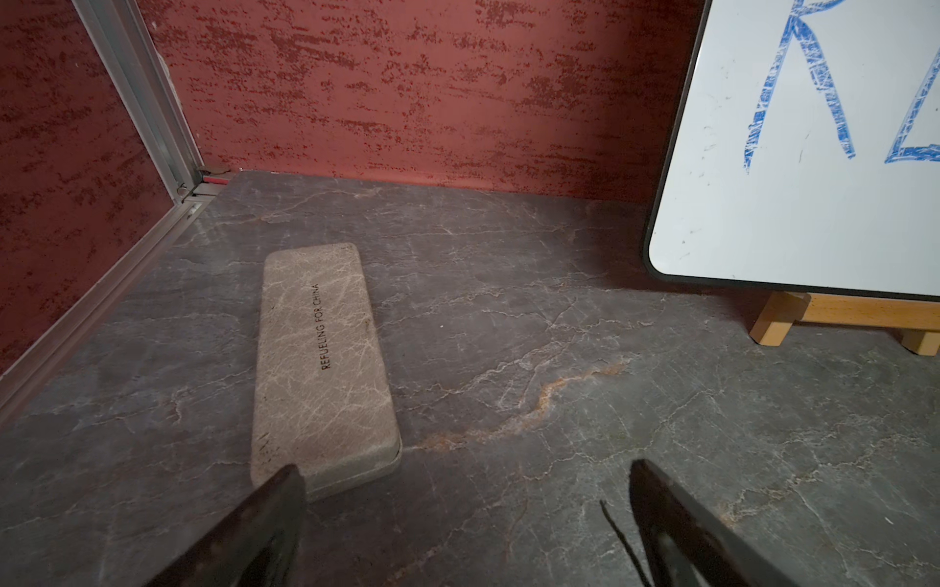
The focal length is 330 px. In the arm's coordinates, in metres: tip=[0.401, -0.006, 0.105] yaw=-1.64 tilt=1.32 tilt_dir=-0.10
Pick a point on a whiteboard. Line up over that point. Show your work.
Whiteboard: at (798, 198)
Spot straight below the gripper: (444, 561)
Gap right in the image ≈ 0.238 m
Gap up in the image ≈ 0.178 m
Image right, in the arm's axes = (cos(yaw), sin(yaw)) = (cos(-1.64), sin(-1.64)) = (-0.069, -0.998)
Image up, in the arm's axes = (-sin(yaw), cos(yaw)) = (0.998, -0.069)
Move = gap right · image right + gap up · image up = 0.238 · (-0.069, -0.998) + 0.178 · (0.998, -0.069) = (0.161, -0.250) m
Goal = tip + move = (0.401, -0.006) + (0.161, -0.250) = (0.562, -0.256) m
Length of the move = √(0.161² + (-0.250)²) = 0.297 m
Already lined up (within 0.02 m)? 0.297 ≥ 0.02, so no
